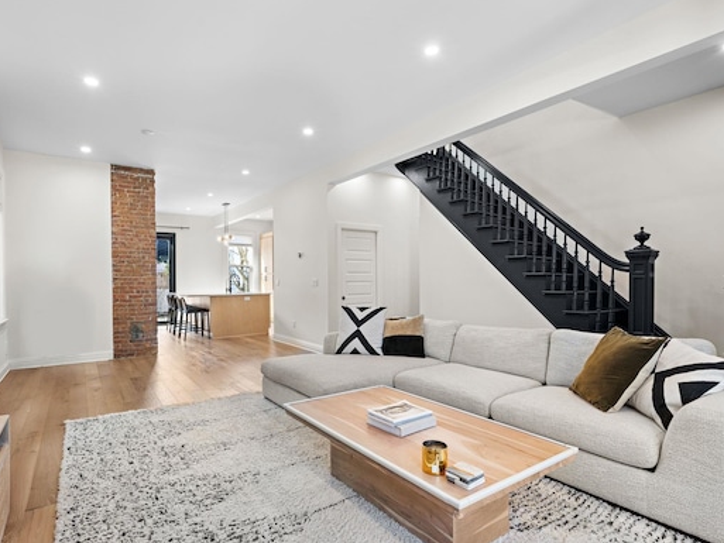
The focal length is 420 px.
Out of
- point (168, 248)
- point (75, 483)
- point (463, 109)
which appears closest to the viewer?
point (75, 483)

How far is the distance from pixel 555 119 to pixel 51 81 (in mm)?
5244

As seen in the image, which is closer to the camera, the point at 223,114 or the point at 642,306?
the point at 642,306

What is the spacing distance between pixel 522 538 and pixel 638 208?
157 inches

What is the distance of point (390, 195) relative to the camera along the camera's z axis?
722 cm

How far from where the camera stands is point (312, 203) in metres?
6.60

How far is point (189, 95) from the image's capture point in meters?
3.78

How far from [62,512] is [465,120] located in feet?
13.5

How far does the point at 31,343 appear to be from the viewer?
16.8ft

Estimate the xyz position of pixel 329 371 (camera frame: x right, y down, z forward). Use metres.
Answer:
(-0.26, 0.78, 3.22)

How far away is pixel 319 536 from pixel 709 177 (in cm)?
465

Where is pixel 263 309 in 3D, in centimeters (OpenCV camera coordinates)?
(-197, 76, 819)

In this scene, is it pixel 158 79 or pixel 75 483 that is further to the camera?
pixel 158 79

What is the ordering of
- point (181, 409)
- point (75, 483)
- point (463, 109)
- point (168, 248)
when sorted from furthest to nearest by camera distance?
point (168, 248), point (463, 109), point (181, 409), point (75, 483)

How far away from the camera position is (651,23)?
2.77 metres

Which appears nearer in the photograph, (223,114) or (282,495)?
(282,495)

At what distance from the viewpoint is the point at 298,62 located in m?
3.29

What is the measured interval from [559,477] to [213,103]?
4045 mm

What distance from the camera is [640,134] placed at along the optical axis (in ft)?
15.0

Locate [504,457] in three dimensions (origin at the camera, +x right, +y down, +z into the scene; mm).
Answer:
(583, 769, 1736)

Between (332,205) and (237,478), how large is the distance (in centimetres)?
463

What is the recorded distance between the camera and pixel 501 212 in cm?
474

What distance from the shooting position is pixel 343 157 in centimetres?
582
